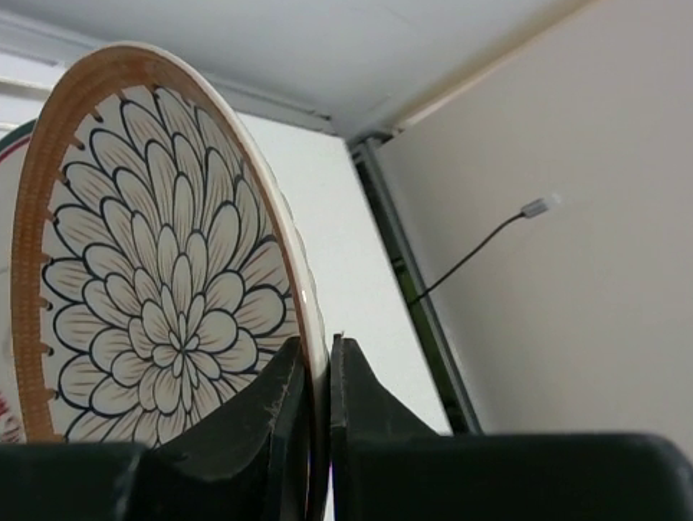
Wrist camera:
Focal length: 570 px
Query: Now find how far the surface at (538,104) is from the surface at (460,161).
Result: 14.5 centimeters
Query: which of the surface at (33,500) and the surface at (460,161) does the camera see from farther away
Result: the surface at (460,161)
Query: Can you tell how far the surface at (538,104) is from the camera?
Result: 84.4 centimeters
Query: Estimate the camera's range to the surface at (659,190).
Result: 75.8 centimeters
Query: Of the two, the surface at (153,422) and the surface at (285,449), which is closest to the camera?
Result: the surface at (285,449)
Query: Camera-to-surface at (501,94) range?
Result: 87.6 centimeters
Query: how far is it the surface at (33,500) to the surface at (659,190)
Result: 85.6 centimeters
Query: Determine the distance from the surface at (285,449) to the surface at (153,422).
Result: 12.3 centimeters
